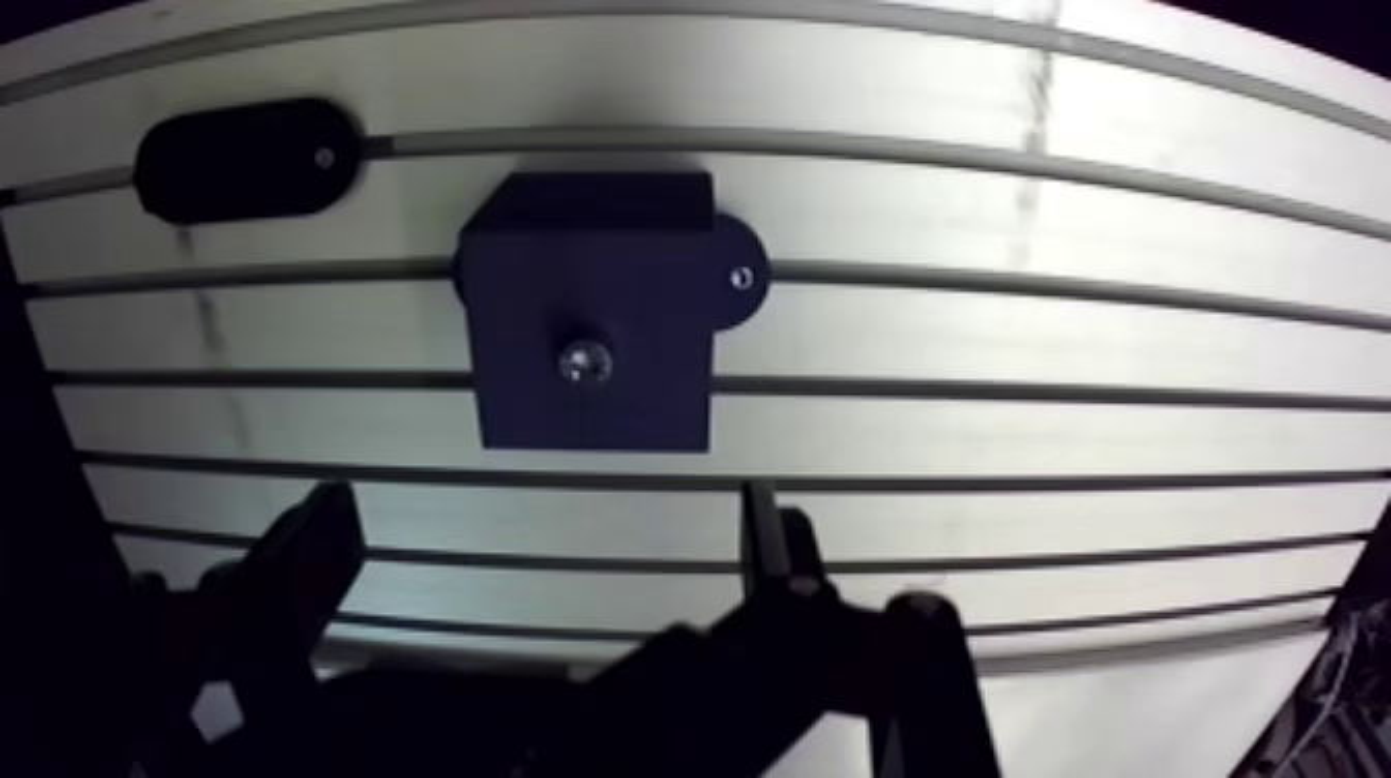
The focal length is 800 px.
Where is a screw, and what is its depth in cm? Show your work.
Pixel: (586, 356)
Endpoints: (557, 362), (613, 362)
Apparent span = 613 − 557 = 56 px
Physical span ≈ 1.6 cm
Depth = focal length × physical span ÷ apparent span = 800 × 1.6 ÷ 56 = 22.9 cm
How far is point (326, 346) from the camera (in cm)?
31.3
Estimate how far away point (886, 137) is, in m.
0.270
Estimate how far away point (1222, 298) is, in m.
0.304
